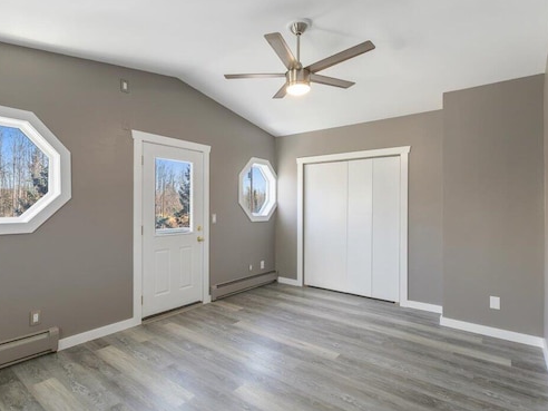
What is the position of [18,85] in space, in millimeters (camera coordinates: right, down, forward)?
(-2237, -1052, 2616)

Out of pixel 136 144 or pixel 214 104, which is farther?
pixel 214 104

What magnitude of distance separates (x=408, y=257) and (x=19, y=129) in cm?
459

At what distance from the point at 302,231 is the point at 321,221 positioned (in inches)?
15.0

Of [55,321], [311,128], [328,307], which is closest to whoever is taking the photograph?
[55,321]

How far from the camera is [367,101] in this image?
416cm

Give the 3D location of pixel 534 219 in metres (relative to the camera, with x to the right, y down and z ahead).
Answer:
(2.50, 0.14, 3.28)

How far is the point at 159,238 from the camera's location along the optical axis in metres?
3.80

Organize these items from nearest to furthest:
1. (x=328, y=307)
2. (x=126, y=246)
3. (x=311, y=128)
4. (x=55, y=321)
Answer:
1. (x=55, y=321)
2. (x=126, y=246)
3. (x=328, y=307)
4. (x=311, y=128)

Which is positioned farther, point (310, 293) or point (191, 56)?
point (310, 293)

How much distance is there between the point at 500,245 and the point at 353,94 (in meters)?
2.30

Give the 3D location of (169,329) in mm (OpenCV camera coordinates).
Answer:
(-1150, 1358, 3412)

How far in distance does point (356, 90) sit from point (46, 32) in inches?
126

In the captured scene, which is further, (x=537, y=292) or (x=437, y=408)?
(x=537, y=292)

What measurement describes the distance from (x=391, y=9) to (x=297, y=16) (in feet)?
2.36

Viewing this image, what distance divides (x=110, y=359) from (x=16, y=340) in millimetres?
810

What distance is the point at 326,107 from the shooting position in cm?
440

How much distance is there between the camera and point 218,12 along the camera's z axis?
2501 mm

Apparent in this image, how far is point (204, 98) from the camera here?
14.2 ft

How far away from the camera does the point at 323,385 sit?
242 centimetres

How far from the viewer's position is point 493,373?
8.83ft

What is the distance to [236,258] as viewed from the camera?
4856 millimetres

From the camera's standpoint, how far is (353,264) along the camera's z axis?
4.89 metres
